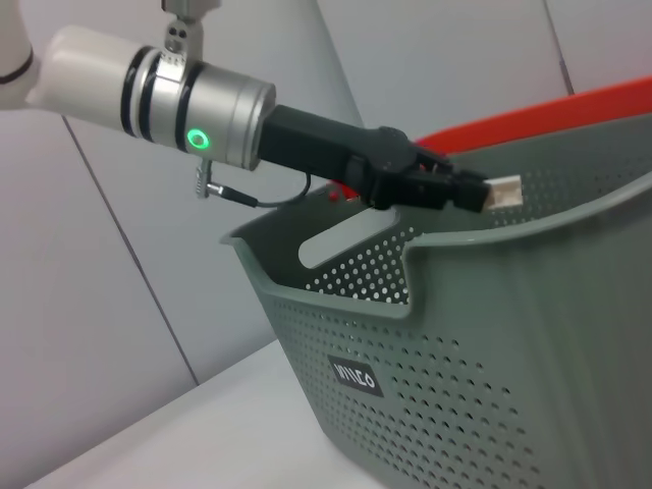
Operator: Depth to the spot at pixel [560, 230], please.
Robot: Roughly 21.0 cm from the viewpoint.
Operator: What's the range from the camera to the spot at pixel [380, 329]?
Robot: Roughly 32.1 cm.
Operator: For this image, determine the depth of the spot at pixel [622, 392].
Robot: Estimated at 23.6 cm.
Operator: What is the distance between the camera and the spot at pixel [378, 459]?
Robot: 41.5 cm.
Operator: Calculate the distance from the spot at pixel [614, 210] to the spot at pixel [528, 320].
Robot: About 5.2 cm apart.
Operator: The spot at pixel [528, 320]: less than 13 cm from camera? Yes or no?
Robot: no
